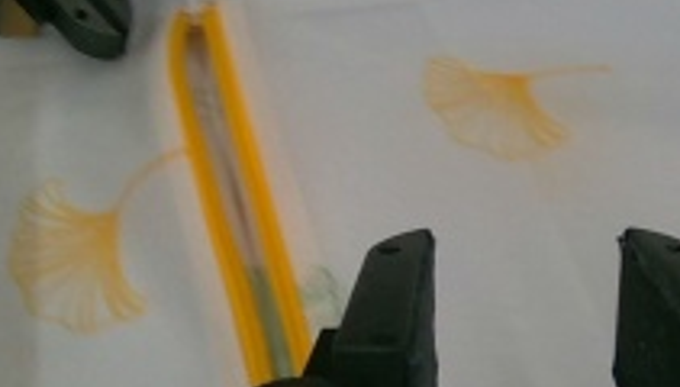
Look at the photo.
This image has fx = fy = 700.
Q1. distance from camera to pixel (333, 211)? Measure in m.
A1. 0.196 m

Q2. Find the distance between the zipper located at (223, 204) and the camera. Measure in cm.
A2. 19.9 cm

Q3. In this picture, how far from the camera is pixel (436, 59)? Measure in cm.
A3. 22.5 cm

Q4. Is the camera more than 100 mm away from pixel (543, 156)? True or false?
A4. true

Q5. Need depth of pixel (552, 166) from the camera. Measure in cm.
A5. 19.8 cm

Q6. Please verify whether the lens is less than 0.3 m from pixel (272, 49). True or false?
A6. true

